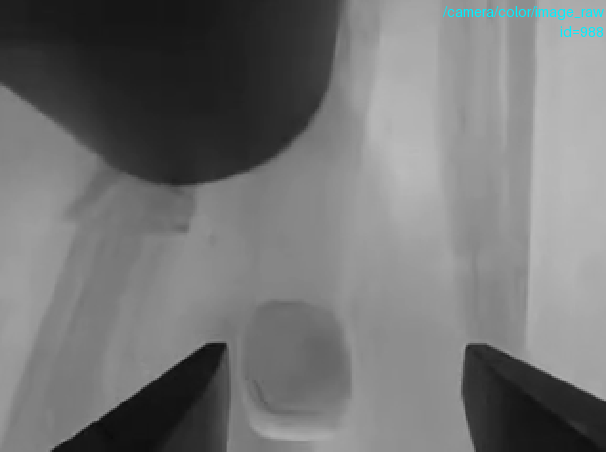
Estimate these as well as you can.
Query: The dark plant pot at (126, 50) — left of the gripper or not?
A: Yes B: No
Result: A
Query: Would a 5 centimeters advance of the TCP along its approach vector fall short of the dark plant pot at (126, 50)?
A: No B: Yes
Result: A
